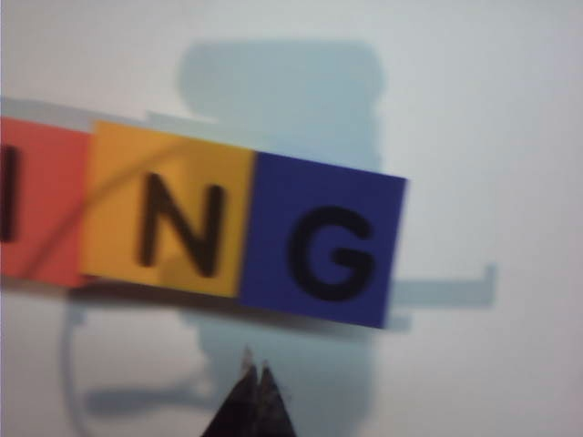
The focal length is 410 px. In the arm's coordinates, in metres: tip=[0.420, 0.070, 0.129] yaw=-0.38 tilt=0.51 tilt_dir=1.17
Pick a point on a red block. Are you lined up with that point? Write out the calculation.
Red block: pixel (43, 157)
Where the gripper would land: (272, 314)
Offset right in the image ≈ -0.079 m
Offset up in the image ≈ 0.055 m
Image right, in the arm's axes = (cos(yaw), sin(yaw)) = (cos(-0.38), sin(-0.38)) = (0.929, -0.371)
Image up, in the arm's axes = (-sin(yaw), cos(yaw)) = (0.371, 0.929)
Move = offset right × image right + offset up × image up = -0.079 × (0.929, -0.371) + 0.055 × (0.371, 0.929) = (-0.053, 0.080) m
Target = tip + move = (0.420, 0.070) + (-0.053, 0.080) = (0.367, 0.150) m
Length of the move = √((-0.053)² + 0.080²) = 0.096 m
Lined up (within 0.02 m)? 0.096 ≥ 0.02, so no
